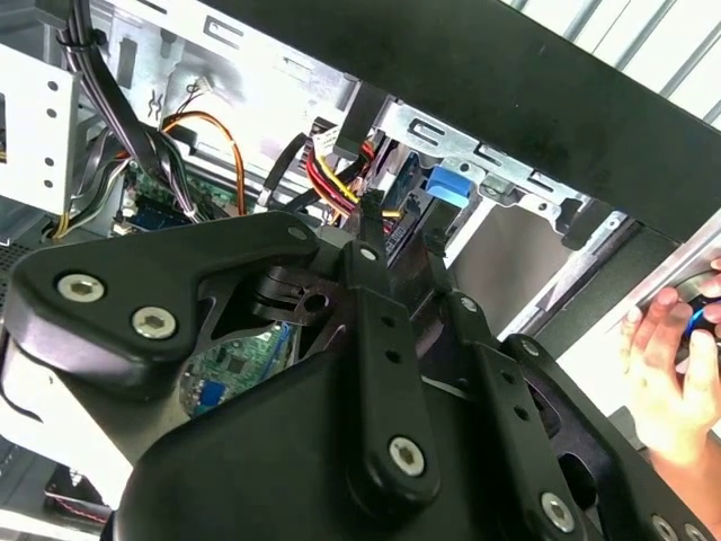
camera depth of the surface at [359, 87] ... 0.14 metres.
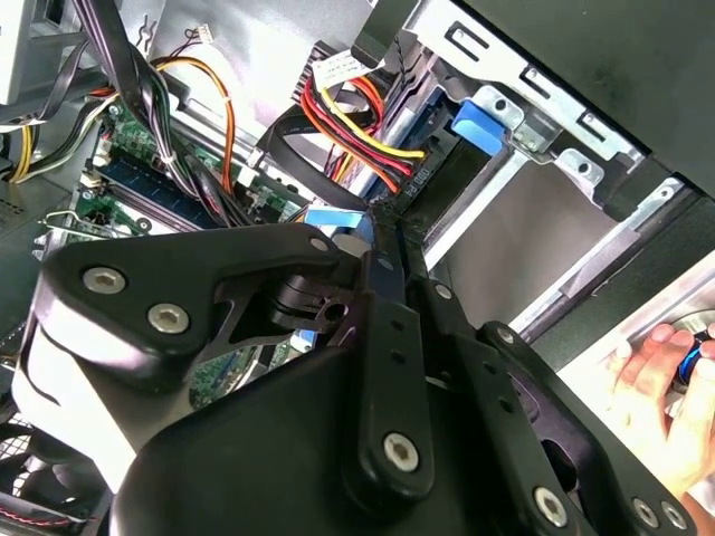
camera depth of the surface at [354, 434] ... 0.07 metres.
